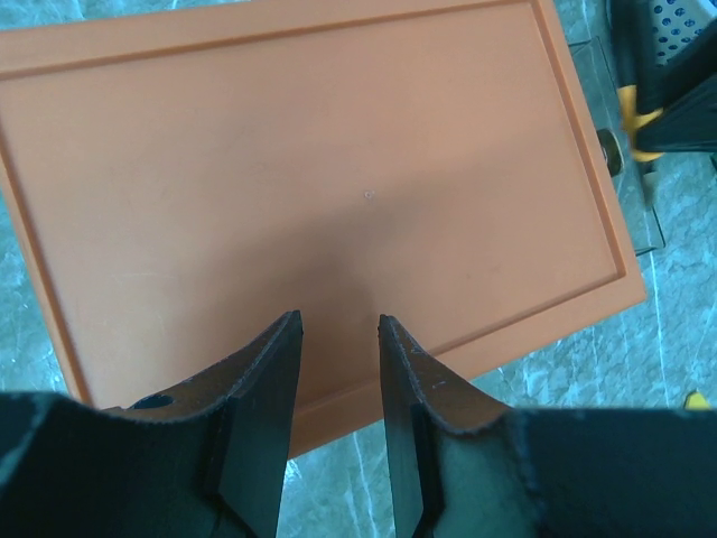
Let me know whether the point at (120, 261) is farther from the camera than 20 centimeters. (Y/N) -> N
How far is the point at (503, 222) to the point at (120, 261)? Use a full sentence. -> The estimated distance from the point at (120, 261) to the point at (503, 222) is 14.7 centimeters.
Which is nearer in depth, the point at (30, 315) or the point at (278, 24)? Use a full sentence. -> Between the point at (30, 315) and the point at (278, 24), the one closer to the camera is the point at (278, 24).
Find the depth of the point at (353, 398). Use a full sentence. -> The estimated depth of the point at (353, 398) from the camera is 15.8 centimeters.
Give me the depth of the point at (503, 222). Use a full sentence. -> The depth of the point at (503, 222) is 18.5 centimeters.
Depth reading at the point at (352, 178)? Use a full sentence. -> Relative to the camera, the point at (352, 178) sits at a depth of 16.8 centimeters.
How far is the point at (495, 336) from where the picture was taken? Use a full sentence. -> In camera coordinates, the point at (495, 336) has a depth of 17.7 centimeters.
